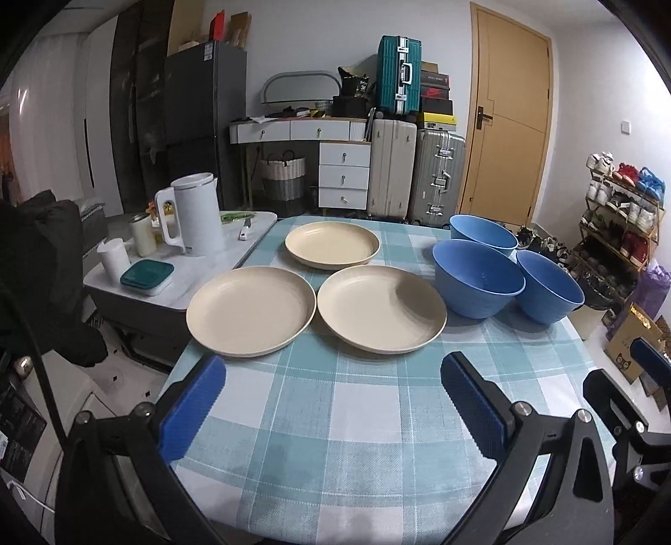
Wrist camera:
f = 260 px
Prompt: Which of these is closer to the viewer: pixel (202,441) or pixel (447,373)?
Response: pixel (447,373)

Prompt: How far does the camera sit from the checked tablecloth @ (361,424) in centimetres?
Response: 24.2

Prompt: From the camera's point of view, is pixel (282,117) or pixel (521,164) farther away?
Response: pixel (521,164)

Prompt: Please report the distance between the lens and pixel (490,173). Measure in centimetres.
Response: 190.9

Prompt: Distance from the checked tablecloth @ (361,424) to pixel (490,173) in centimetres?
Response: 244.9

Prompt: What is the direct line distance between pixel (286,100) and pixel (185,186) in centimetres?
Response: 172.1

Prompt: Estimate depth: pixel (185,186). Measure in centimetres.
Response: 57.4

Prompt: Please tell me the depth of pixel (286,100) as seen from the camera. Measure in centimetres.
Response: 176.3

